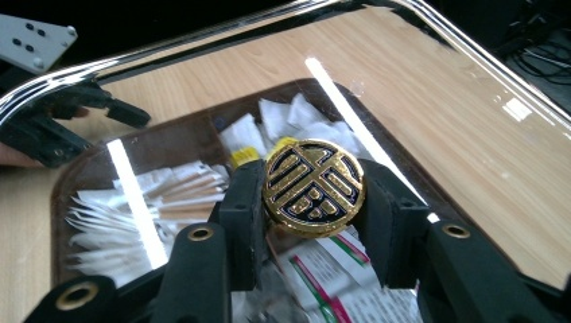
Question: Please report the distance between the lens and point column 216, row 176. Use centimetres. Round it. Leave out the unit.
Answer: 24

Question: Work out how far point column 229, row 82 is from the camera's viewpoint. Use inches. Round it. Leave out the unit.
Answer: 15

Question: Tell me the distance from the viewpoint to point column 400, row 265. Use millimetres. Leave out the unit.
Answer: 75

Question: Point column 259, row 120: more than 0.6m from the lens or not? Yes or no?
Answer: no

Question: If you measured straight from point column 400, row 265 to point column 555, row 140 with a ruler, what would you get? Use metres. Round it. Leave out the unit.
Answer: 0.36

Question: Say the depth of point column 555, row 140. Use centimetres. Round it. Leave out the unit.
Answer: 31

